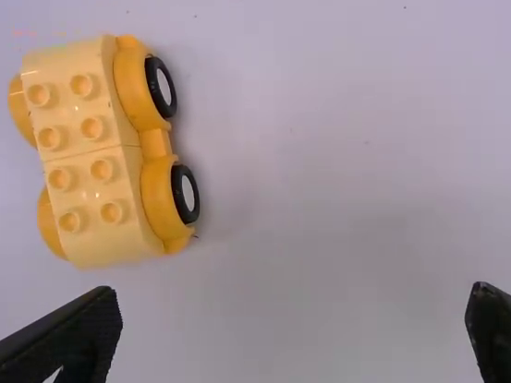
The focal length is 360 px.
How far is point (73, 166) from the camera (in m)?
0.134
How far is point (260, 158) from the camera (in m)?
0.175
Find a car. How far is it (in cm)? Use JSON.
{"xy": [95, 155], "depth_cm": 13.5}
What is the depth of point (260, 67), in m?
0.172
